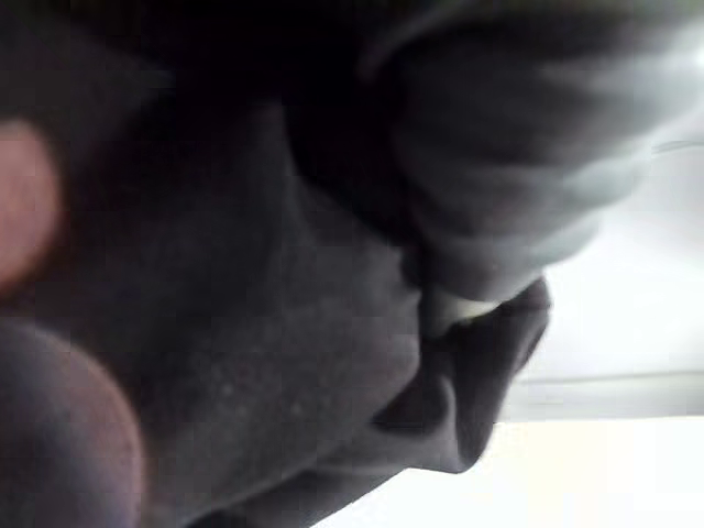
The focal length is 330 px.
1. Distance of the surface at (340, 289) from the lens? Roughly is fine. Spell it out.
Sixty-three millimetres.
2. Distance of the surface at (86, 322) from the lens? Roughly is fine. Spell it out.
Forty-eight millimetres.
3. Distance of the surface at (341, 426) from the lens? Roughly is fine. Spell it out.
Sixty-six millimetres.
4. Distance of the surface at (79, 374) from the lens? Roughly is fine. Spell it out.
Sixty-five millimetres.
5. Distance of the surface at (57, 480) from the lens? Roughly is fine. Spell it out.
Fifty-eight millimetres.
6. Distance of the surface at (532, 116) from the lens? Roughly is fine. Spell it out.
Forty-three millimetres.
